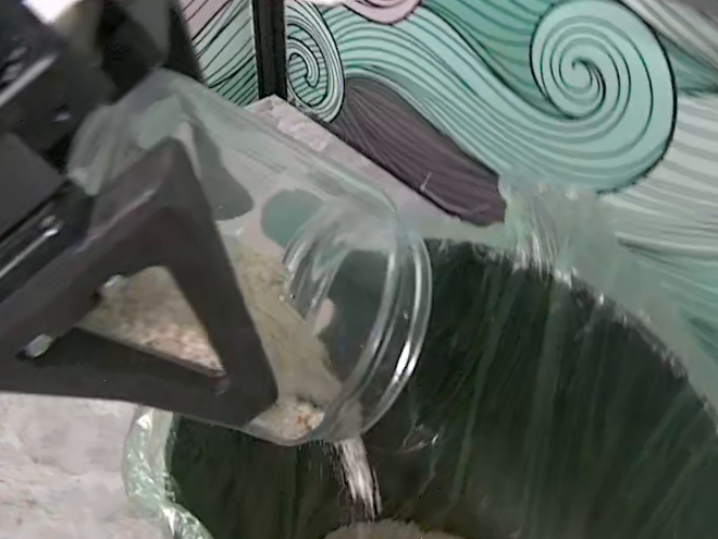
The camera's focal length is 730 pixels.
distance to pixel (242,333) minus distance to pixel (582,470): -7.3 in
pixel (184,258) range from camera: 6.3 in
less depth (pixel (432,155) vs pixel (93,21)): pixel (93,21)
